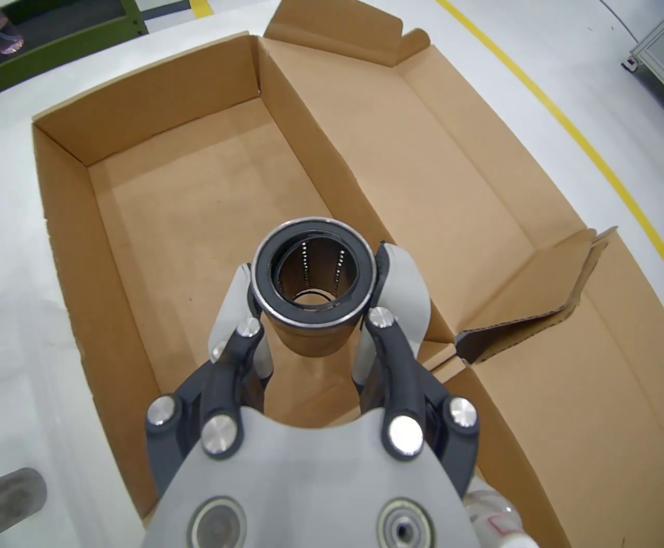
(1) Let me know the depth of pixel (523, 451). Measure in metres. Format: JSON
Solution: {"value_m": 0.138}
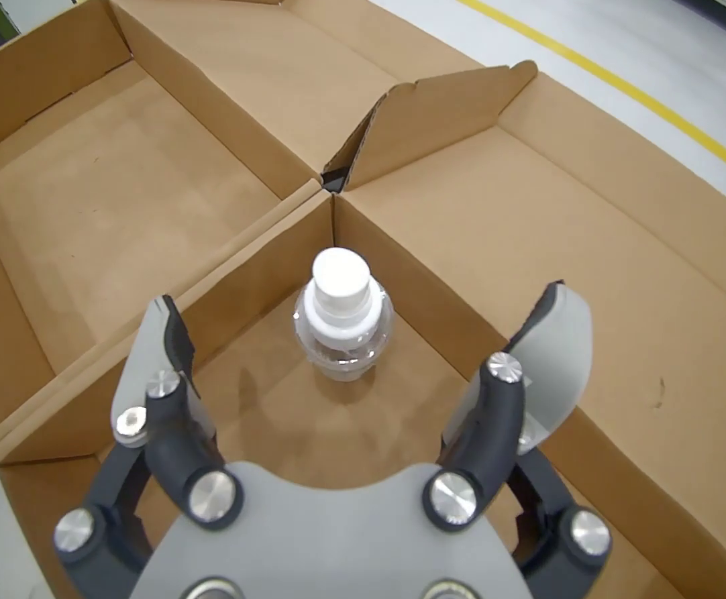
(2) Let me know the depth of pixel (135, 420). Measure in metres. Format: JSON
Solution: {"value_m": 0.080}
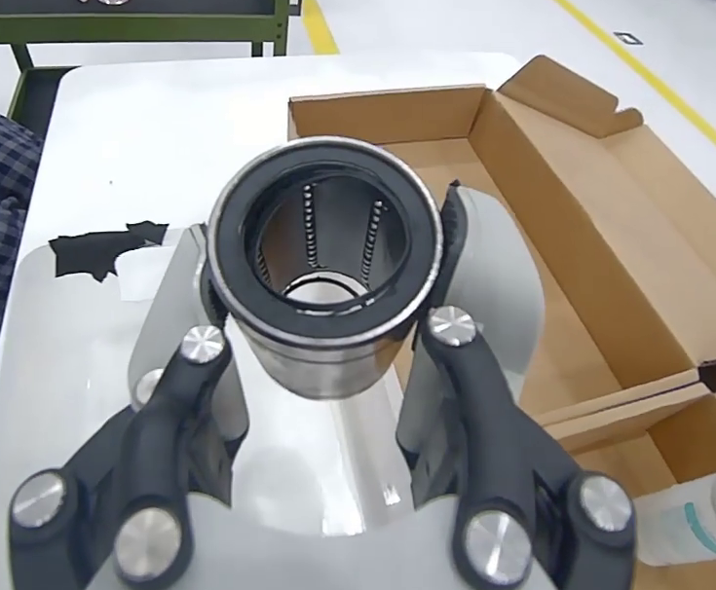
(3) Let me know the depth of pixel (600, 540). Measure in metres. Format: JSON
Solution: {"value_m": 0.070}
